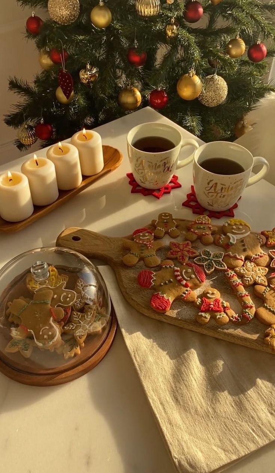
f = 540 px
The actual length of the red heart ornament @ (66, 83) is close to 65 mm.
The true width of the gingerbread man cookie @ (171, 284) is 96 mm.
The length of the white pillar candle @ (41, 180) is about 90 mm.
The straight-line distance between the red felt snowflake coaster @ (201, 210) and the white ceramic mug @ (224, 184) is 75 mm.
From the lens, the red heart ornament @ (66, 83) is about 1178 mm away.
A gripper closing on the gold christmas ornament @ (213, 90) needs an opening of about 73 mm.
